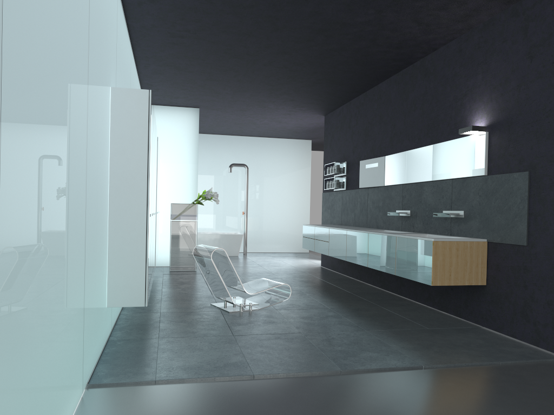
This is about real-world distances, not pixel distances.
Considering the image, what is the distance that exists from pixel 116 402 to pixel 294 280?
20.6 ft

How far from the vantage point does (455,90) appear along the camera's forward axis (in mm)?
6555

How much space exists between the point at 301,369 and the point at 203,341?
4.20 ft

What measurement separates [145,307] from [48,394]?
13.7 feet

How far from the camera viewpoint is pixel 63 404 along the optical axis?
9.31 feet

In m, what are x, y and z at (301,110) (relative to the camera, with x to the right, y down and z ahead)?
(0.57, -2.56, 11.44)

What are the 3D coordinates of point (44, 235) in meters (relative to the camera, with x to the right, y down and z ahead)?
(-1.13, 0.08, 2.34)

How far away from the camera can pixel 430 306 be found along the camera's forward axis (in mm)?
7065

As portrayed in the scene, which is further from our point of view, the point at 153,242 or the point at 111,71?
the point at 153,242

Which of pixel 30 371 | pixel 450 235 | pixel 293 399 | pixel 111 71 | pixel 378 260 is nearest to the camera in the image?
pixel 30 371

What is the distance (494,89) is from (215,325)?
4372mm

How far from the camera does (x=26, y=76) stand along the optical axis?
1.99m

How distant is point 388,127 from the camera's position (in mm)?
8524

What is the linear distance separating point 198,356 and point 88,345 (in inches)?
41.2

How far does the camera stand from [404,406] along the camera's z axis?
3449mm

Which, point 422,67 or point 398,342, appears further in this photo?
point 422,67

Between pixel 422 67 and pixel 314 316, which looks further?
pixel 422 67

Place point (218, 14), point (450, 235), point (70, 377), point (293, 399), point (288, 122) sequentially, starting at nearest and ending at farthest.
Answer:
point (70, 377)
point (293, 399)
point (218, 14)
point (450, 235)
point (288, 122)

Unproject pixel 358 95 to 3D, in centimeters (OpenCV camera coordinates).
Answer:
(168, -252, 988)

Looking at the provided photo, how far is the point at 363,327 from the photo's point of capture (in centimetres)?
572

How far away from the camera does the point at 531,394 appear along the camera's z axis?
375 centimetres

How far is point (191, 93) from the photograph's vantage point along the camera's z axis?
10030mm

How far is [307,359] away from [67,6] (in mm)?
3375
